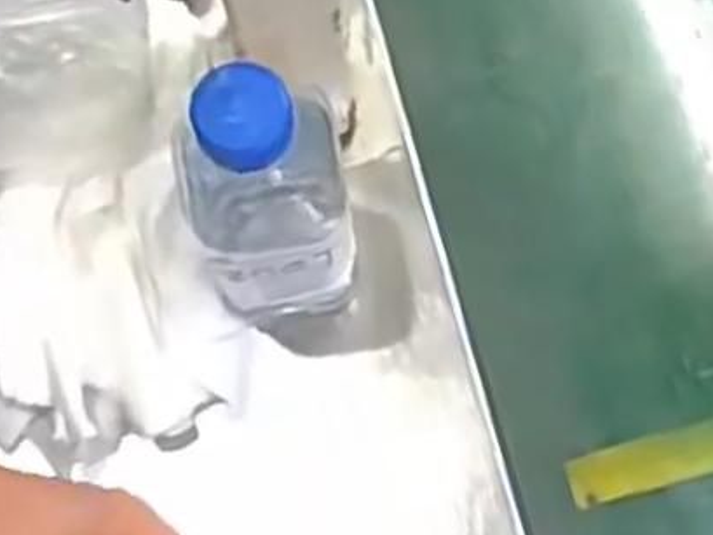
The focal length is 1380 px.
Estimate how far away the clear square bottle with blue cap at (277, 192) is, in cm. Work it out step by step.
Opposite edges: (239, 59), (287, 318)
Physical size ≈ 9.7 cm
Apparent size = √((287 - 239)² + (318 - 59)²) = 263 px
Distance from the camera = focal length × physical size / apparent size = 1380 × 9.7 / 263 = 50.9 cm
